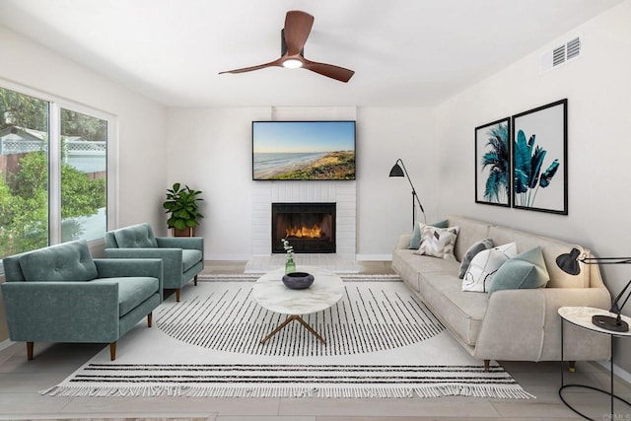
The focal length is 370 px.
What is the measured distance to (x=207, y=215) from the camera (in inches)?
252

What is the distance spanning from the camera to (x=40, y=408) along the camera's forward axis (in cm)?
220

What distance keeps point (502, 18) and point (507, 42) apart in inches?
22.5

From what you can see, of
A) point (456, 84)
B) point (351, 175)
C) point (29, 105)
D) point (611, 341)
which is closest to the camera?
point (611, 341)

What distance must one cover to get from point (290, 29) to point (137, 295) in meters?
2.36

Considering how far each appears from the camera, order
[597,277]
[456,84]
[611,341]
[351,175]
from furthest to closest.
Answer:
[351,175] > [456,84] > [597,277] > [611,341]

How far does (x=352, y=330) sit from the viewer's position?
331 cm

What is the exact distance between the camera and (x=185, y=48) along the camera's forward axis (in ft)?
11.5

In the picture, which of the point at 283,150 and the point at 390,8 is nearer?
the point at 390,8

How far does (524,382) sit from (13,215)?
4.25m

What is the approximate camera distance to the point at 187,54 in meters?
3.67

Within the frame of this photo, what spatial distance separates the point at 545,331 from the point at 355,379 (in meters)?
1.30

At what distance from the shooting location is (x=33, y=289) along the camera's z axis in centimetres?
264

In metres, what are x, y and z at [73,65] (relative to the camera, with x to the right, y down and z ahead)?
(-2.52, -1.51, 3.86)

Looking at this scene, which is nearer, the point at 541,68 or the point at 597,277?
the point at 597,277

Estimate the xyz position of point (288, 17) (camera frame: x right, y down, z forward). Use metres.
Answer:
(-0.18, -1.27, 2.44)

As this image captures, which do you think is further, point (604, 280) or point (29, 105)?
point (29, 105)

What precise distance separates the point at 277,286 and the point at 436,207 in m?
3.87

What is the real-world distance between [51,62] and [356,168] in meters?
4.31

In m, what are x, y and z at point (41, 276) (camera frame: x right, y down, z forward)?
(-2.07, 0.50, 2.81)

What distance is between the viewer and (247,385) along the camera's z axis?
8.01 feet

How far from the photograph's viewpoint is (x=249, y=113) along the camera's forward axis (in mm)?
6293

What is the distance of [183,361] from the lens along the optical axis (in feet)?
9.04
